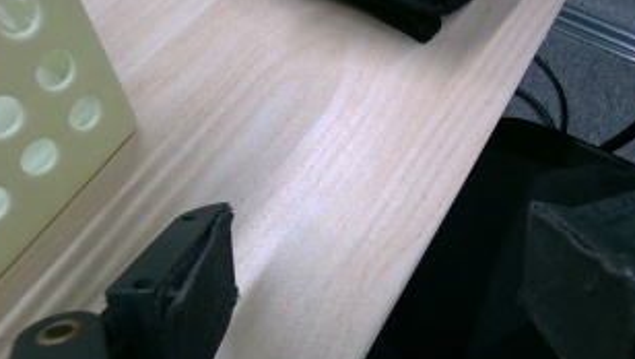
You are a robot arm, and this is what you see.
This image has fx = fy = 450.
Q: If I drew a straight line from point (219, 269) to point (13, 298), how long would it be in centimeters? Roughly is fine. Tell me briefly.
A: Straight-line distance, point (219, 269) to point (13, 298): 7cm.
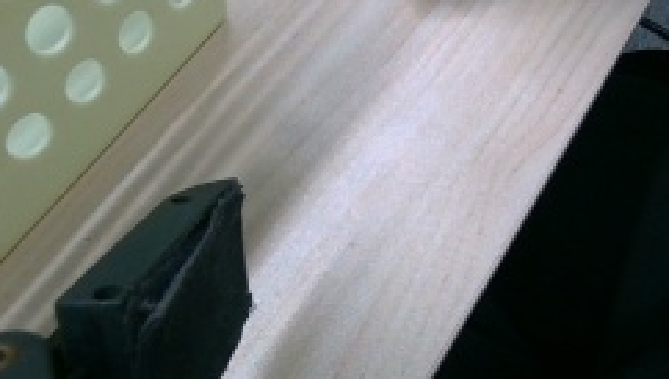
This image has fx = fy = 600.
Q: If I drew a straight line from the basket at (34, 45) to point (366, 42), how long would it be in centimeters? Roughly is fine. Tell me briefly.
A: Straight-line distance, the basket at (34, 45) to point (366, 42): 8cm.
